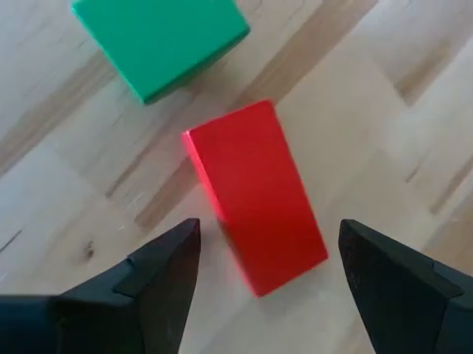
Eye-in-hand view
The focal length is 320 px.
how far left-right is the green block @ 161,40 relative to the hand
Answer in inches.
left 1.3 inches
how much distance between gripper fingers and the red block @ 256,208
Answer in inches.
~0.6 inches
